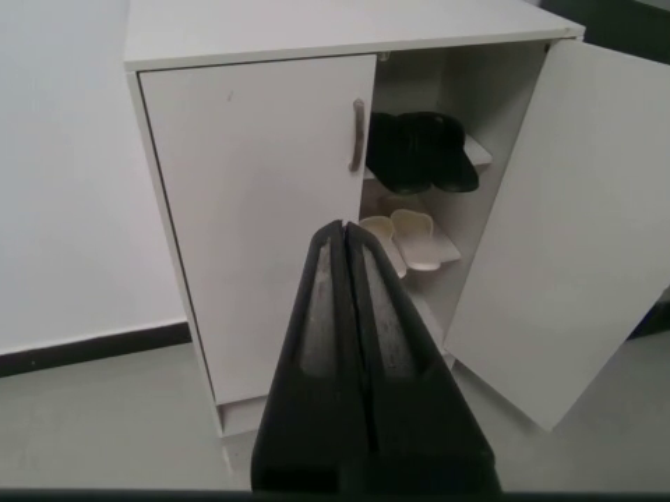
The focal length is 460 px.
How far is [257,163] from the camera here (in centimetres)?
58.7

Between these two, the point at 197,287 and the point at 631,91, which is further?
the point at 197,287

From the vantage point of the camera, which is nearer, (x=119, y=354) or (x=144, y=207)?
(x=144, y=207)

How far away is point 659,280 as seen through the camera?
65.2 centimetres

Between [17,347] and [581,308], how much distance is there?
1.225 m

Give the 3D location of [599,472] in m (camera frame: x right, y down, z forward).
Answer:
(0.612, 0.514, 1.081)

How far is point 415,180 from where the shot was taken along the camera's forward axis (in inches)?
28.51

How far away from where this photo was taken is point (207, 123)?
527 mm

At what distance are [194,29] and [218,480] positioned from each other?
901 millimetres

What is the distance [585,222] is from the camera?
0.704 metres

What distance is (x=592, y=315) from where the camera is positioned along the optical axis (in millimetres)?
756

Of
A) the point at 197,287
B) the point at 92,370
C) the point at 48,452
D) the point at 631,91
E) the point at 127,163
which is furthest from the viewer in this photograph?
the point at 92,370

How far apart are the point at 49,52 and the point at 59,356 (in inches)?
29.71

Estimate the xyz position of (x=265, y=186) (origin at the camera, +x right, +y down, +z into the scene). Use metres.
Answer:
(-0.094, -0.088, 0.615)

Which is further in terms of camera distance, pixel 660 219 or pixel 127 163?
pixel 127 163

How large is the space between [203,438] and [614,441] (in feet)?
3.272

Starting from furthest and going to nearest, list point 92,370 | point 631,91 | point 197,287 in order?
point 92,370
point 197,287
point 631,91

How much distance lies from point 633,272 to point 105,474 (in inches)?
42.88

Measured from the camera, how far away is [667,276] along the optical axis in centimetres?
64.2

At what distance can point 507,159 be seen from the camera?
788 millimetres

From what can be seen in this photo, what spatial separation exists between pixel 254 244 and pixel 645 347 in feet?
4.131

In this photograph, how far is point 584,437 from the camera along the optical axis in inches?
44.93

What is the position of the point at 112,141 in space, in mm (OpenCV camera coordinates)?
(-411, -202, 818)
